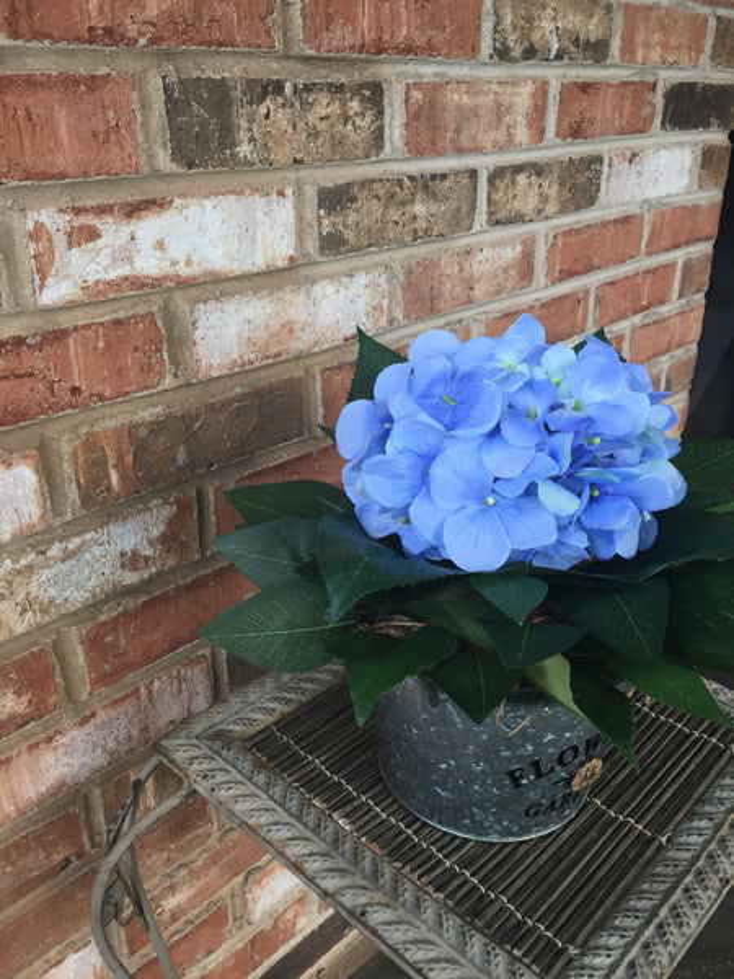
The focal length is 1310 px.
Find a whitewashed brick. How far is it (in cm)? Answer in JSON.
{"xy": [157, 242], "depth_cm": 83.4}
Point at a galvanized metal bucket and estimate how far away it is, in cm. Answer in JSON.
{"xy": [485, 761], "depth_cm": 78.7}
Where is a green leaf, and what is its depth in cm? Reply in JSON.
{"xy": [279, 629], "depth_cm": 76.1}
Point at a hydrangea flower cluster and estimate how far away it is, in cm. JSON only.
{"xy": [509, 451], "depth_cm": 71.6}
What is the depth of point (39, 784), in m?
0.901
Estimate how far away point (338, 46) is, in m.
0.889
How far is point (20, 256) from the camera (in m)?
0.777
